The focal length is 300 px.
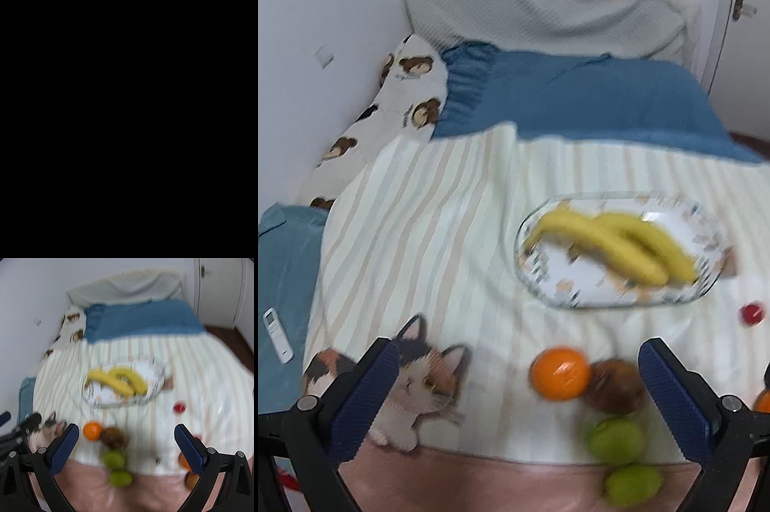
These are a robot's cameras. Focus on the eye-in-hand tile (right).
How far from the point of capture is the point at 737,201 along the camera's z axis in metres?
0.367

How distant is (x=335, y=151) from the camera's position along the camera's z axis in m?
0.875

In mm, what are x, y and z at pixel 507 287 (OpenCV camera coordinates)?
(-7, 37, 352)

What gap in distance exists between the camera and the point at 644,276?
319 mm

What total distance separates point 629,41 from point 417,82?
3.584 feet

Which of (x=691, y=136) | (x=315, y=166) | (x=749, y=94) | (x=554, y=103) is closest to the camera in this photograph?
(x=691, y=136)

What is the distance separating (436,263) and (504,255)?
8.7 centimetres

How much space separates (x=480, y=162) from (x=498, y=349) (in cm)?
28.9

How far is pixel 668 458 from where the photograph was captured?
0.232 meters

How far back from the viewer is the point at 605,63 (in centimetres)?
118.9

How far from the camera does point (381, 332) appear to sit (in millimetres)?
324

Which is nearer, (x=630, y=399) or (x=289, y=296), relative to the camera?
(x=630, y=399)

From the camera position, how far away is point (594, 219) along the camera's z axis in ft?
1.142

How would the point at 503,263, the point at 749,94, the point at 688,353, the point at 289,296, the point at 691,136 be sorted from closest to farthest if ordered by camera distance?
the point at 688,353, the point at 503,263, the point at 691,136, the point at 289,296, the point at 749,94

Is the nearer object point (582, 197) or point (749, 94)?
point (582, 197)

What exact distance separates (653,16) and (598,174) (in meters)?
1.361

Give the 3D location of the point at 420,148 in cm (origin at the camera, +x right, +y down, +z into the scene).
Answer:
(-17.2, -19.6, 50.2)

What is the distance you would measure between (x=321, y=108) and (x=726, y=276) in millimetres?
1232

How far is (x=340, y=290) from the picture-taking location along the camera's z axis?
14.44 inches

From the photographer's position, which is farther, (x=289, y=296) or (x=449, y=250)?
(x=289, y=296)

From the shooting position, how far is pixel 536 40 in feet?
4.140

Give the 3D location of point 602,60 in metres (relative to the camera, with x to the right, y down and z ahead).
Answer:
(0.441, -0.984, 1.210)

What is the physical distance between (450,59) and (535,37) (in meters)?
0.460
